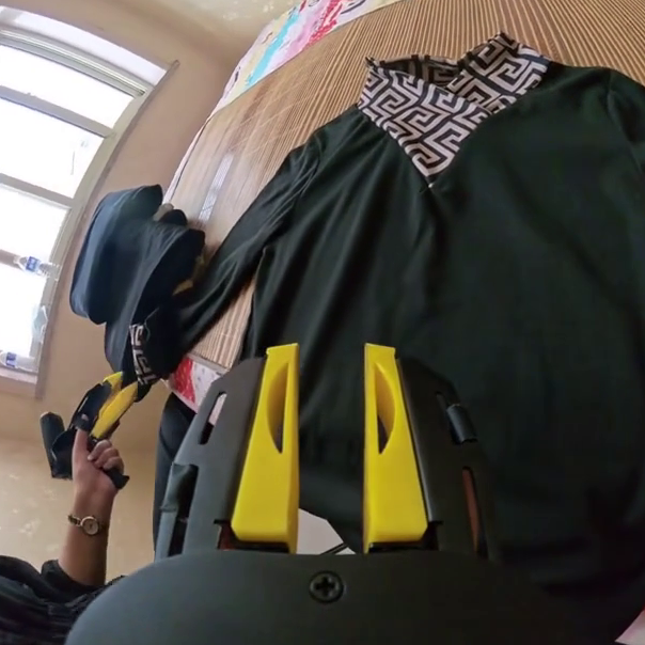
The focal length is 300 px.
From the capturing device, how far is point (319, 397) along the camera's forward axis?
1.060ft

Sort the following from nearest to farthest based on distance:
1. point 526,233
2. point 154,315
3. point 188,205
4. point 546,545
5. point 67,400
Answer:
point 546,545 < point 526,233 < point 154,315 < point 188,205 < point 67,400

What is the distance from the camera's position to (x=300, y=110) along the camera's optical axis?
1.983ft

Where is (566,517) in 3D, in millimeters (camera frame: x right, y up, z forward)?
(178, -134, 142)

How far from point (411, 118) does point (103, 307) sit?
93.4 cm

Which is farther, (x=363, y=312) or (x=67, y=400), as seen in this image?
(x=67, y=400)

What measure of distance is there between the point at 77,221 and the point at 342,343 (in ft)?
6.326

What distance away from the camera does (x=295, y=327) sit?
380 millimetres

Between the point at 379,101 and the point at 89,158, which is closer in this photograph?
the point at 379,101

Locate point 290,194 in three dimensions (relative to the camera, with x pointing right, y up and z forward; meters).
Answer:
(-0.052, 0.210, 0.474)

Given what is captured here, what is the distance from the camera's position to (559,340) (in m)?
0.186

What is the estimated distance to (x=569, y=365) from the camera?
17.6cm

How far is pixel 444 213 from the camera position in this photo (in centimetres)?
28.5

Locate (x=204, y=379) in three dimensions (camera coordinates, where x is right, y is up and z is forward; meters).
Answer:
(-0.230, -0.107, 0.551)

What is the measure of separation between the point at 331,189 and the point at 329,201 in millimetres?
29

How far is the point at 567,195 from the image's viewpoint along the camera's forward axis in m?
0.204

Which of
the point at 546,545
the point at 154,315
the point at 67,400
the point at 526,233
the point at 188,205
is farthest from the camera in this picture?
the point at 67,400

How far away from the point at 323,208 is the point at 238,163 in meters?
0.489

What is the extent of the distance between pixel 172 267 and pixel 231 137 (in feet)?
1.892

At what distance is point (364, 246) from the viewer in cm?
33.9

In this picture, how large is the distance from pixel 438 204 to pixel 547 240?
0.387 ft

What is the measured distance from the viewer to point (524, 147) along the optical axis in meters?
0.235

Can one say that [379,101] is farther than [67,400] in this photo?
No
